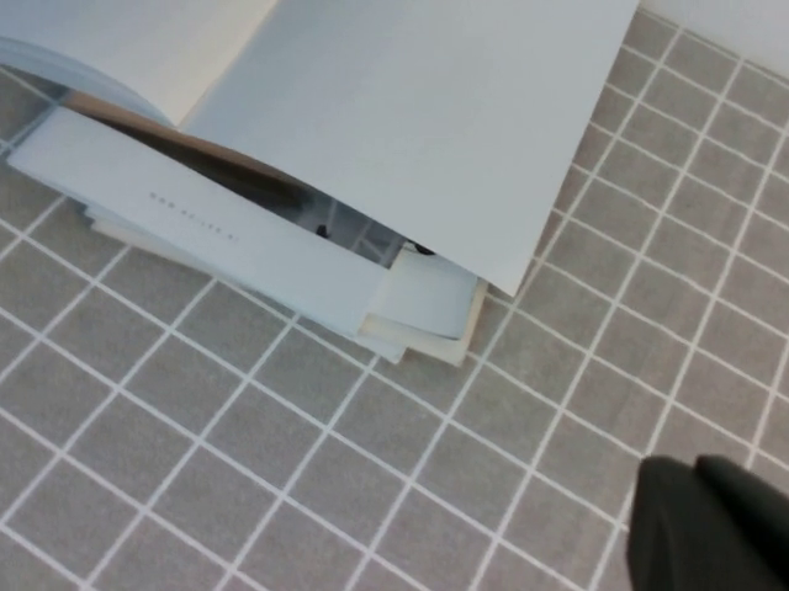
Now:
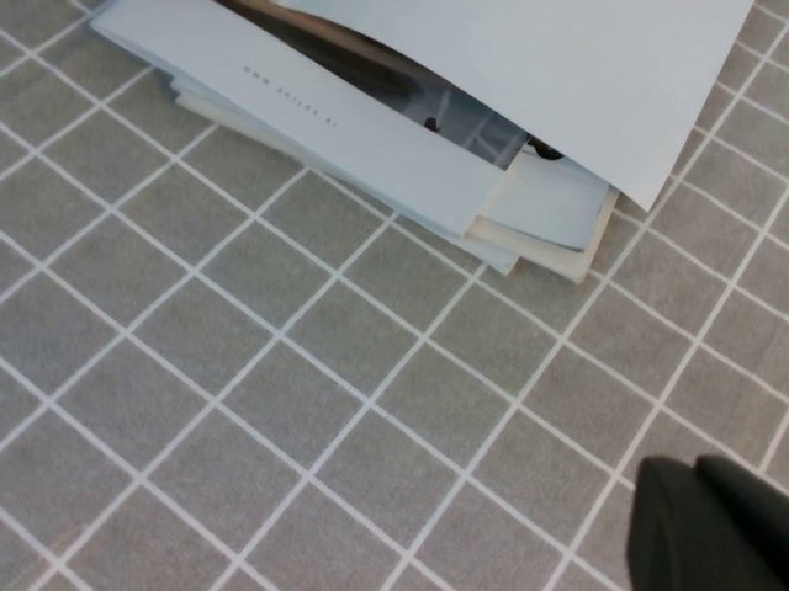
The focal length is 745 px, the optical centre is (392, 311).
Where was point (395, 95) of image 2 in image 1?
[289, 206]
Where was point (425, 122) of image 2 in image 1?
[317, 230]
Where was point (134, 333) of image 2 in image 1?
[69, 452]
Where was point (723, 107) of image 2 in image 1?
[578, 188]
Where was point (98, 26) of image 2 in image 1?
[12, 163]
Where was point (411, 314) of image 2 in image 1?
[315, 409]
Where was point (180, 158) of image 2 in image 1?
[99, 281]
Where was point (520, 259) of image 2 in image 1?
[407, 349]
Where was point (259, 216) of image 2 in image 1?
[174, 329]
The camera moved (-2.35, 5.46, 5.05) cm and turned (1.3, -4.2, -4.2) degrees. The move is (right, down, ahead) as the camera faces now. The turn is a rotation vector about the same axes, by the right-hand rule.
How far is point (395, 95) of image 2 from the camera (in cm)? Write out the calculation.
Same point in image 1: (289, 206)
Lens distortion: small
With the camera's turn undone = (289, 206) rotated by (-1.3, 4.2, 4.2) degrees = (352, 219)
Shift in y = 219 - 95 = 124 px
Pixels from centre = 219 - 311 = -92 px
Depth = (focal length × move down - pixels from centre × move ahead) / shift = (745 × 5.46 - (-92) × 5.05) / 124 = (4067.7 - (-464.6)) / 124 = 4532.3 / 124 = 36.6 cm
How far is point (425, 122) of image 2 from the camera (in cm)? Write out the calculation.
Same point in image 1: (317, 230)
Lens distortion: small
With the camera's turn undone = (317, 230) rotated by (-1.3, 4.2, 4.2) degrees = (377, 244)
Shift in y = 244 - 122 = 122 px
Pixels from centre = 244 - 311 = -67 px
Depth = (focal length × move down - pixels from centre × move ahead) / shift = (745 × 5.46 - (-67) × 5.05) / 122 = (4067.7 - (-338.35)) / 122 = 4406.05 / 122 = 36.1 cm
